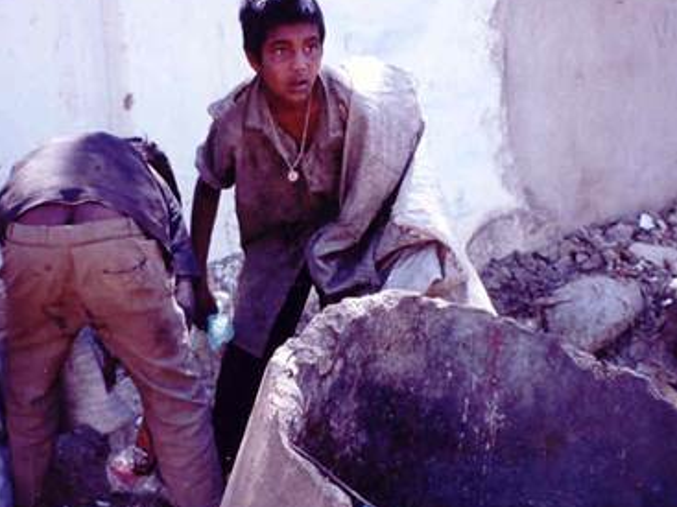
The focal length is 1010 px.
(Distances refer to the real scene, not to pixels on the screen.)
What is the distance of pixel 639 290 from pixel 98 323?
3.13 metres

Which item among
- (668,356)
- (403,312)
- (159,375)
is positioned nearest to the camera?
(403,312)

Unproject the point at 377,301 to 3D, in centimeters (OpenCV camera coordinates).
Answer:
(8, 10, 213)

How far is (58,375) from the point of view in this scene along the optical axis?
127 inches

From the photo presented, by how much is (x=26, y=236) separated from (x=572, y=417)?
1.56 meters

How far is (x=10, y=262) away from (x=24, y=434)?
638 millimetres

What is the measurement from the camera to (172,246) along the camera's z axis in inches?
127

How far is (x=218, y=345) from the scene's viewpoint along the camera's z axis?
345 centimetres

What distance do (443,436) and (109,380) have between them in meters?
1.38

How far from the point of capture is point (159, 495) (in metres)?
3.62

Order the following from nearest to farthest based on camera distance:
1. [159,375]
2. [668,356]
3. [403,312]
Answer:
1. [403,312]
2. [159,375]
3. [668,356]

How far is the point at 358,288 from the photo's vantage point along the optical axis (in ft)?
10.2

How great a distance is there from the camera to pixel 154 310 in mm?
3023

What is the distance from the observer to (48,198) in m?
2.83

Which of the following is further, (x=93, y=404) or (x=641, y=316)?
(x=641, y=316)

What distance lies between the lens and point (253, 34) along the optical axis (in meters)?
3.01

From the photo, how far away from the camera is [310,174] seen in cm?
321

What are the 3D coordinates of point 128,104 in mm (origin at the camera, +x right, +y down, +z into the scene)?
(-810, -575, 3878)

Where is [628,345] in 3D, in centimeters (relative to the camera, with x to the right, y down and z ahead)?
(145, 46, 502)

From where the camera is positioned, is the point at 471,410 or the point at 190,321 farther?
the point at 190,321

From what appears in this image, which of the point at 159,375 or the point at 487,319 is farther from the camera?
the point at 159,375

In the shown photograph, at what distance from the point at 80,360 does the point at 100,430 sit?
27cm

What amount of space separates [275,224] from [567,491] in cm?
142
